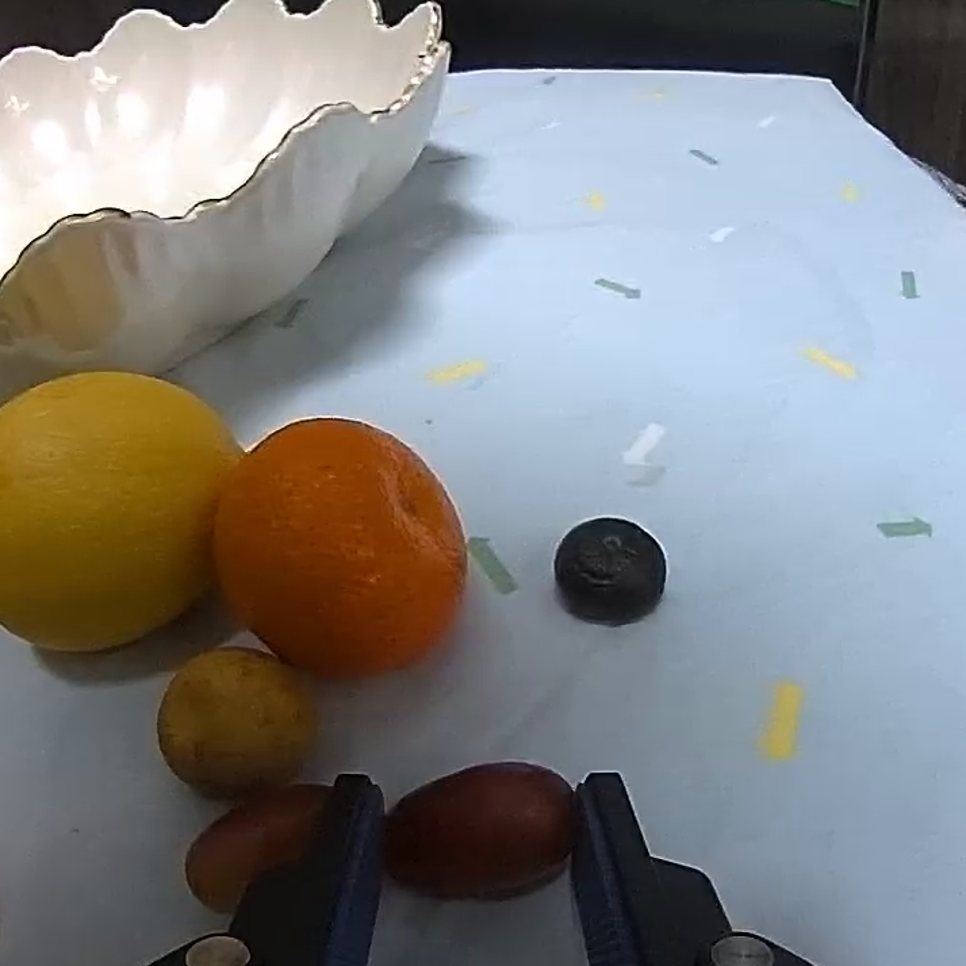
Q: Which would a vertical shutter slit moving right-to-left across the frame expose first, the blueberry or the lemon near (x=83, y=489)?
A: the blueberry
Q: Which side of the lemon is the inner side, facing the blueberry, in the image, left or right?
A: right
